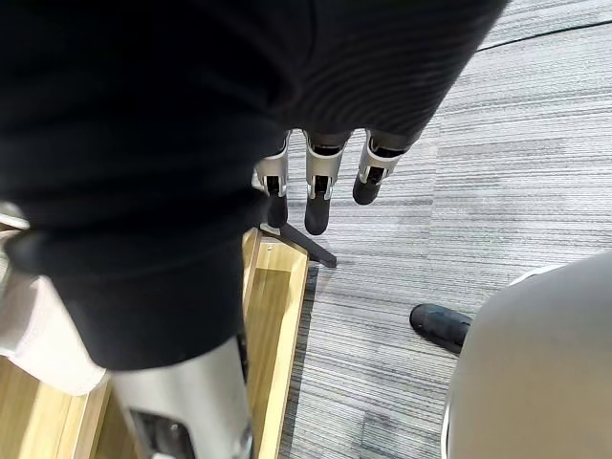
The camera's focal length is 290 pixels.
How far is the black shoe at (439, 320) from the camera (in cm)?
51.6
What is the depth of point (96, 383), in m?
0.202
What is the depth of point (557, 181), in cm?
49.2
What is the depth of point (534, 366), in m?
0.135
